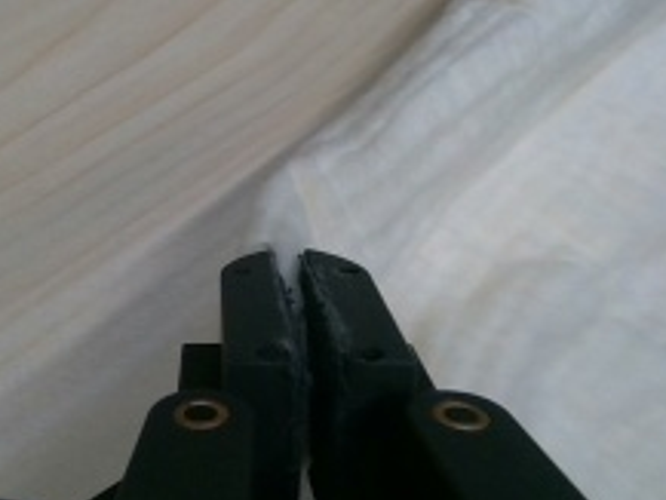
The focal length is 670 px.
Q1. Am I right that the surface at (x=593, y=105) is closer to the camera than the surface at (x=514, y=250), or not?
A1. No.

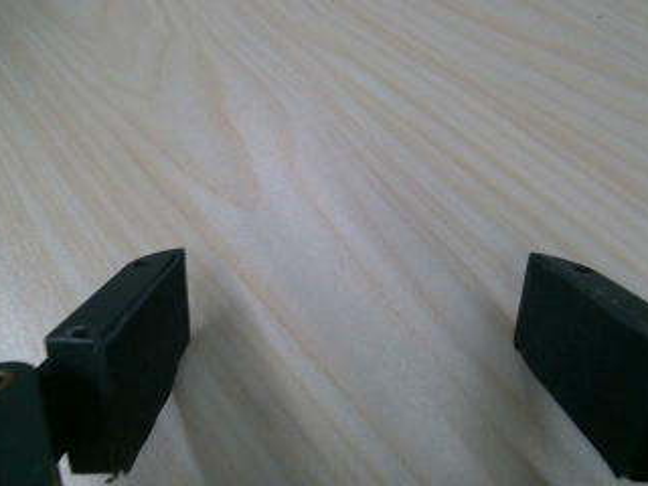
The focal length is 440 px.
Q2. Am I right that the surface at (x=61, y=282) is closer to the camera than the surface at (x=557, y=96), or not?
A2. Yes.

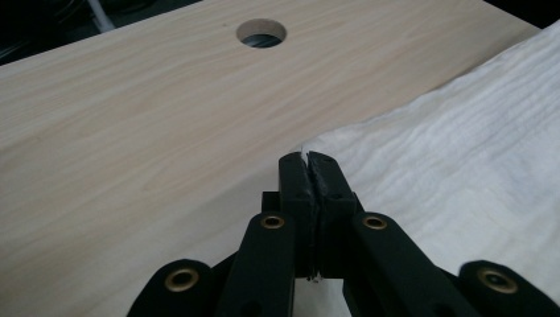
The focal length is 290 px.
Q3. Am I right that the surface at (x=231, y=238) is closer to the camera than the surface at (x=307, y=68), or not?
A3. Yes.

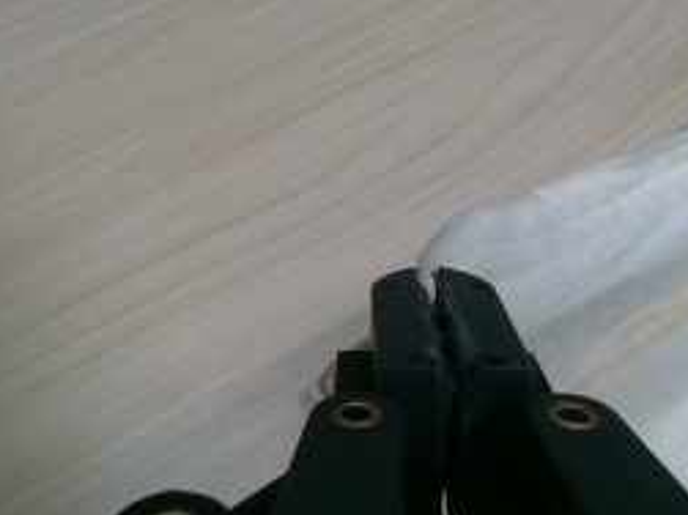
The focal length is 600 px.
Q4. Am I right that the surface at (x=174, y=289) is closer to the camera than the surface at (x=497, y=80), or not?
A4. Yes.

